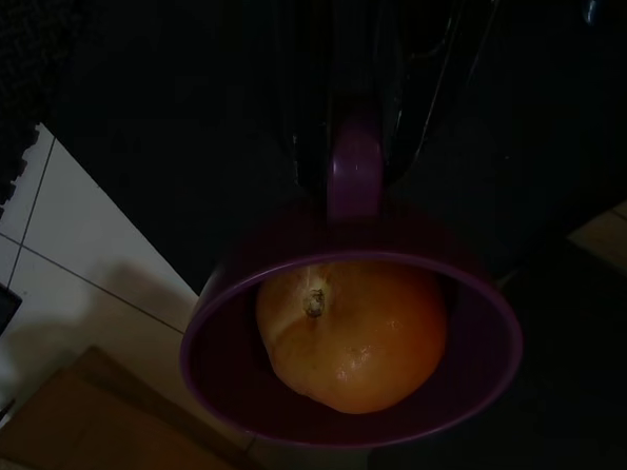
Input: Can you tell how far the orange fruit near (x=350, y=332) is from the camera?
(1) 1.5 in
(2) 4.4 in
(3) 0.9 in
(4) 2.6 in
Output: (2) 4.4 in
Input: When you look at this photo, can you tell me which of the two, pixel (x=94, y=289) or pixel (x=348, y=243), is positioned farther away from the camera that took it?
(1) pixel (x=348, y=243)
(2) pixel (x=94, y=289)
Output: (2) pixel (x=94, y=289)
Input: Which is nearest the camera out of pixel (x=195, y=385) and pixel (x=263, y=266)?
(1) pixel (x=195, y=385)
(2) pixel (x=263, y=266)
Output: (2) pixel (x=263, y=266)
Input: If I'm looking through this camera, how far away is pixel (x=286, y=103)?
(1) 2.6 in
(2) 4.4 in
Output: (1) 2.6 in
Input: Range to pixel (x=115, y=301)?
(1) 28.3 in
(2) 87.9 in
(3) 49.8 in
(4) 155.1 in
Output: (1) 28.3 in
